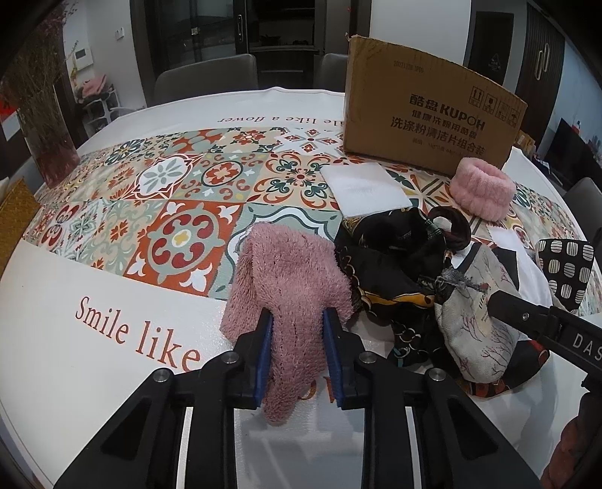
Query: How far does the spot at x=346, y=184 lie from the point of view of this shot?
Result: 21.6 cm
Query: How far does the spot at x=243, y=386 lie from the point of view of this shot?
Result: 6.8 cm
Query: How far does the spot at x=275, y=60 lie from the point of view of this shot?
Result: 225.7 cm
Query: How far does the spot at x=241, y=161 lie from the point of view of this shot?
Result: 25.3 cm
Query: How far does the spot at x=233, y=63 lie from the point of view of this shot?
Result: 48.1 cm
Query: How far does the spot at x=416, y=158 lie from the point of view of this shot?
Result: 24.0 cm
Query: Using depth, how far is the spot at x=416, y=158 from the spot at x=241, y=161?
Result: 21.4 cm
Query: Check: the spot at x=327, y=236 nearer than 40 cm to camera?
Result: yes
